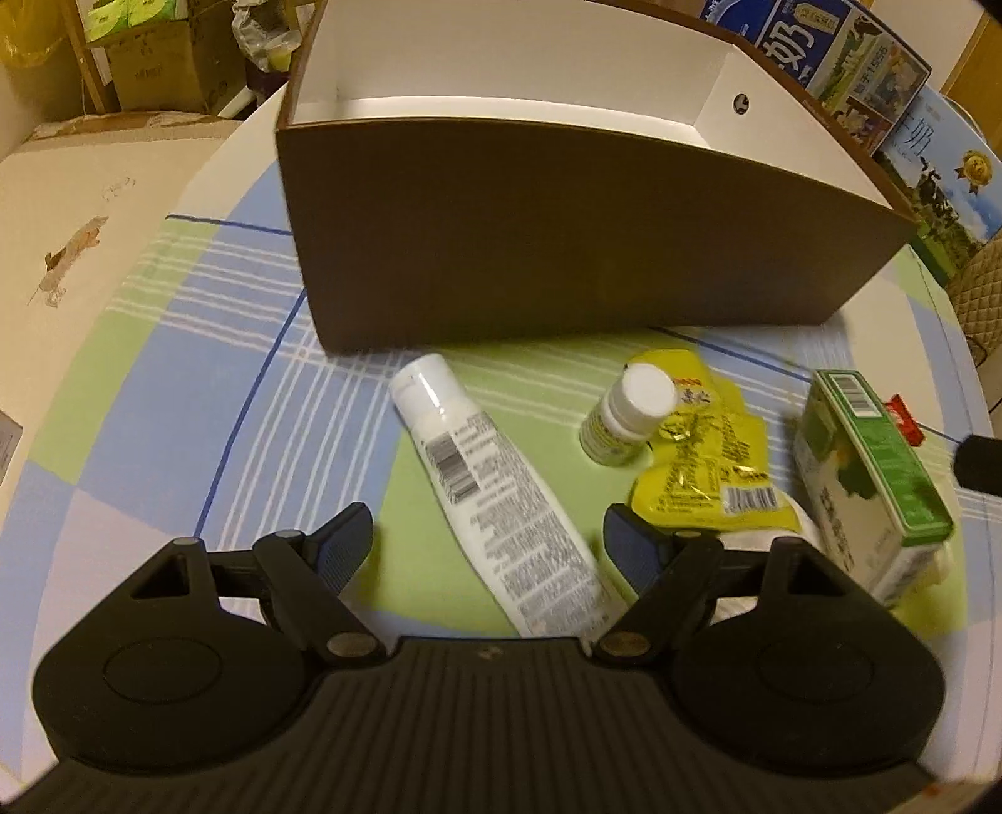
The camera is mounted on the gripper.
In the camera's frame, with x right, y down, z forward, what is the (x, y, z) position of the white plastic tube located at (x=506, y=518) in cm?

(0.6, 4.6, 17.2)

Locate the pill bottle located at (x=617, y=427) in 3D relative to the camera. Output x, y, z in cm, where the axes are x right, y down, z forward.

(5.1, 1.2, 18.2)

